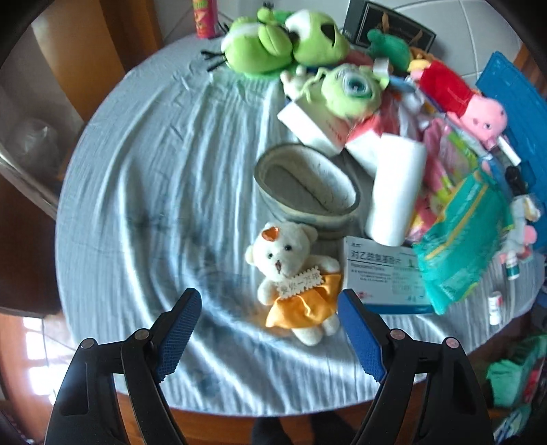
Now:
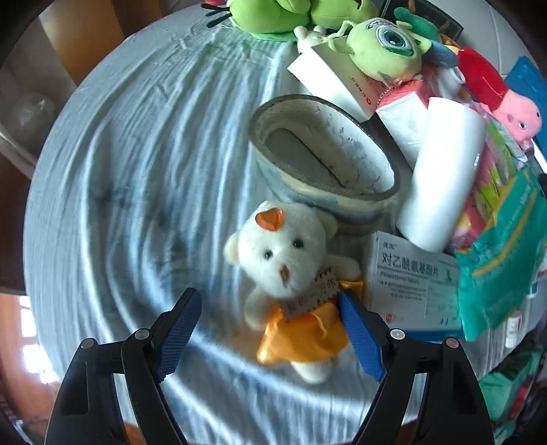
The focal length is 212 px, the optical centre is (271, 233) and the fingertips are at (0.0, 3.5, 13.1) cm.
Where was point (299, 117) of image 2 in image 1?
[288, 157]
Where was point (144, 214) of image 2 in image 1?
[180, 235]
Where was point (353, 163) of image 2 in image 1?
[328, 188]
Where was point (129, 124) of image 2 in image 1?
[153, 162]
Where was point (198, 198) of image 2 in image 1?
[220, 221]
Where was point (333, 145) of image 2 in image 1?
[314, 176]
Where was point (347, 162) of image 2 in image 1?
[324, 187]
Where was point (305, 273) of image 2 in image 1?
[292, 265]
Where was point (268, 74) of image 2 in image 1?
[262, 116]
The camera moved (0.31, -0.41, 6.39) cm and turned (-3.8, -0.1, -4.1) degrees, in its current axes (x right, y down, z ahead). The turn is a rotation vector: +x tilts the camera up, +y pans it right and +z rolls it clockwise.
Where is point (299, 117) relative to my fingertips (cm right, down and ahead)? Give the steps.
In image 1: (288, 157)
Lens distortion: too large to triangulate
Estimated depth ≈ 13.8 cm
Right of the camera ≈ 2.1 cm
Down from the camera ≈ -8.4 cm
Offset = (right, down, depth) - fingertips = (2.1, -8.4, 13.8) - (0.0, 3.5, 13.1) = (2.1, -11.9, 0.7) cm
Would closing now pinch that exact spot? no
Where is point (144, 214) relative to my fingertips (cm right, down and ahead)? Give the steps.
In image 1: (180, 235)
Lens distortion: too large to triangulate
Estimated depth ≈ 13.8 cm
Right of the camera ≈ -9.5 cm
Down from the camera ≈ -1.4 cm
Offset = (right, down, depth) - fingertips = (-9.5, -1.4, 13.8) - (0.0, 3.5, 13.1) = (-9.5, -4.9, 0.7) cm
Would closing now pinch that exact spot? no
